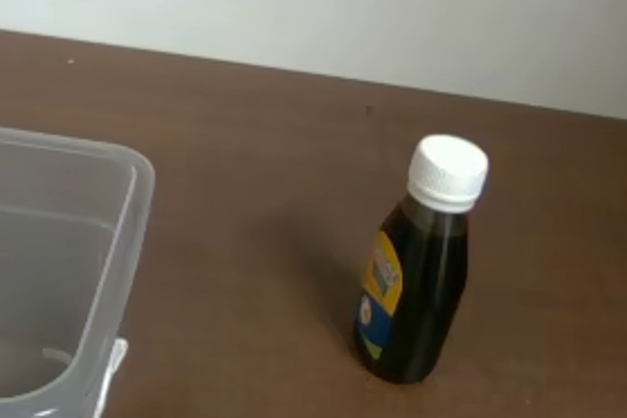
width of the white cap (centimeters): 2.9
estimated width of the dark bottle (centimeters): 3.9
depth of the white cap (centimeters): 29.4
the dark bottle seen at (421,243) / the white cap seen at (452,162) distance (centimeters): 3.7
